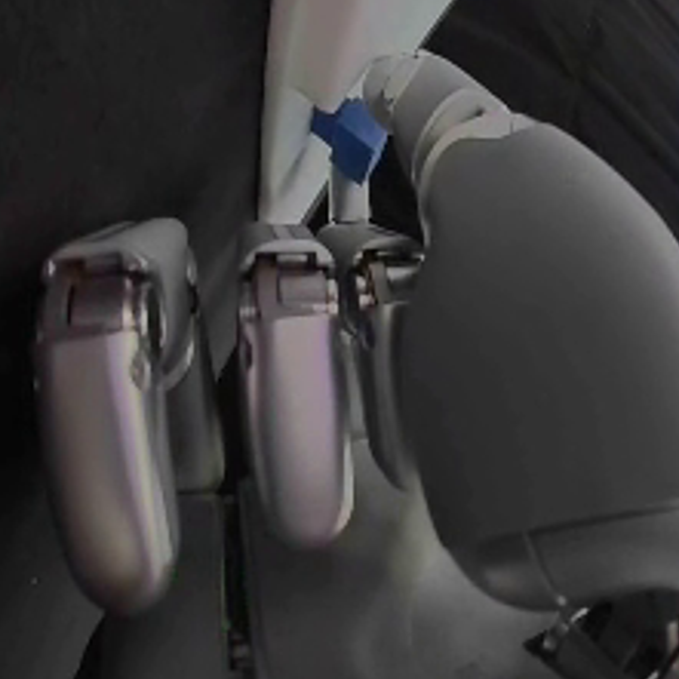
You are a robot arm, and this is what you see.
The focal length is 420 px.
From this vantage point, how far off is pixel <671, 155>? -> 866 mm
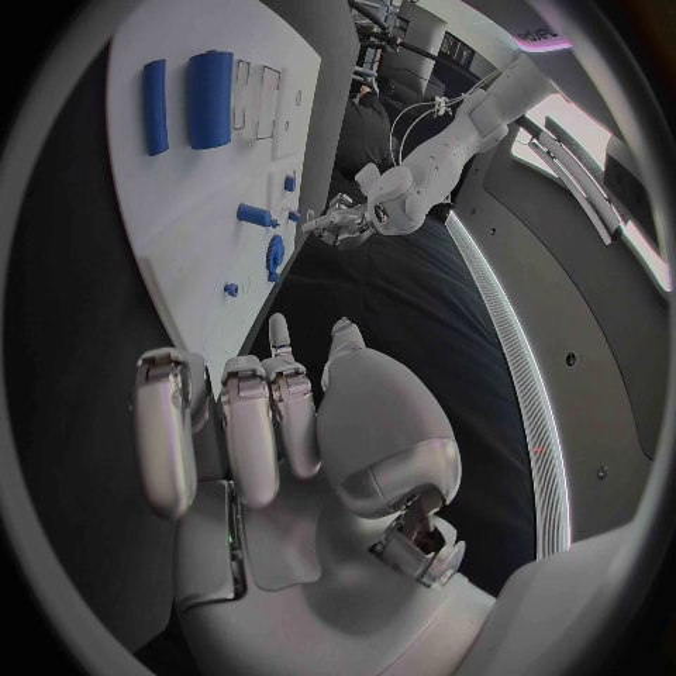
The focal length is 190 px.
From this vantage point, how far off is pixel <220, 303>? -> 201 mm
